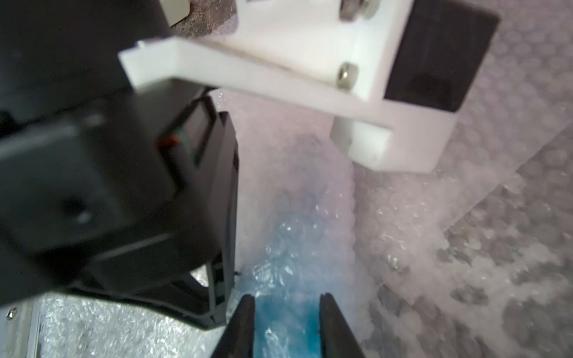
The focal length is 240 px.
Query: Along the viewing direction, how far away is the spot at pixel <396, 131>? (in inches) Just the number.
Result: 2.7
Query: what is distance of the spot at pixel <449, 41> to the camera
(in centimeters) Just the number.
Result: 6.0
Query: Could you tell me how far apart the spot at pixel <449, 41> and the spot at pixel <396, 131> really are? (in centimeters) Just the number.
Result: 2.4
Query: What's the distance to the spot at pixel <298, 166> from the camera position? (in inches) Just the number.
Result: 7.3
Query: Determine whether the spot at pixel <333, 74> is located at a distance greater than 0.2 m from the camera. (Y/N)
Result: N
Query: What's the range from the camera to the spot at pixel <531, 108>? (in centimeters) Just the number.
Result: 14.3
